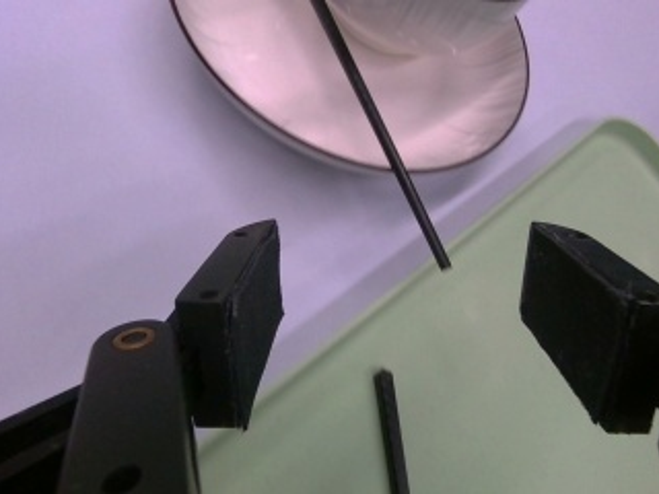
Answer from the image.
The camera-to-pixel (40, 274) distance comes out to 6.3 in.
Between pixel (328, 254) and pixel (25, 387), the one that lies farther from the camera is pixel (328, 254).
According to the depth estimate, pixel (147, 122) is 7.5 in from the camera.
